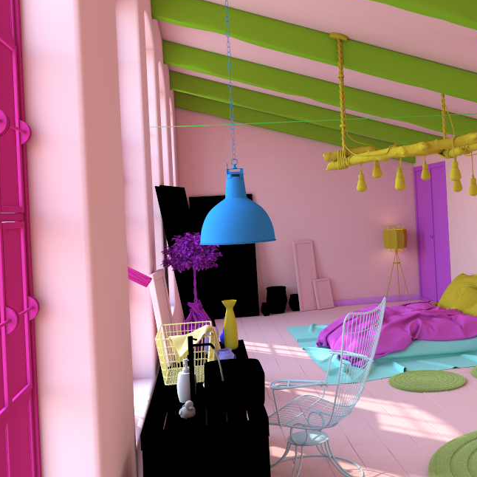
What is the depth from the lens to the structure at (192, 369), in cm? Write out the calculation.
Edges: (192, 338), (190, 398)
True size across the view ≈ 35.0 cm
Size in pixels = √((192 - 190)² + (398 - 338)²) = 60 px
Focal length ≈ 650 px
Distance from the camera = focal length · true size / size in pixels = 650 · 35.0 / 60 = 379.2 cm
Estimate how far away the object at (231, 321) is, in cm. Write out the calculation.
Edges: (229, 299), (231, 349)
True size across the view ≈ 39.7 cm
Size in pixels = √((231 - 229)² + (349 - 299)²) = 50 px
Distance from the camera = focal length · true size / size in pixels = 650 · 39.7 / 50 = 516.1 cm
